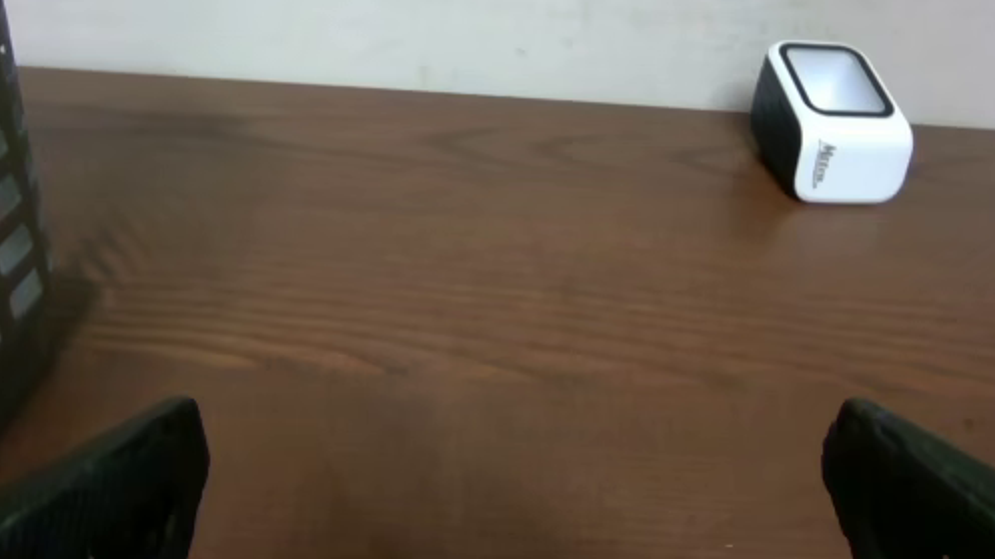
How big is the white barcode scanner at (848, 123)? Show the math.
Actual span ≈ 11.3 cm
Endpoints: (751, 123), (907, 123)
Span in pixels = 907 - 751 = 156 px
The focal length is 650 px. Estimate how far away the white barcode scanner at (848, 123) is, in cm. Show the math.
Depth = focal length · actual span / span in pixels = 650 · 11.3 / 156 = 47.1 cm
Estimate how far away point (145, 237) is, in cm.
39.3
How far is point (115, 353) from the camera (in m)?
0.315
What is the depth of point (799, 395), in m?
0.324
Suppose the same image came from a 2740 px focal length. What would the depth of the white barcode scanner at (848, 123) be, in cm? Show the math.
Depth = focal length · actual span / span in pixels = 2740 · 11.3 / 156 = 198.5 cm
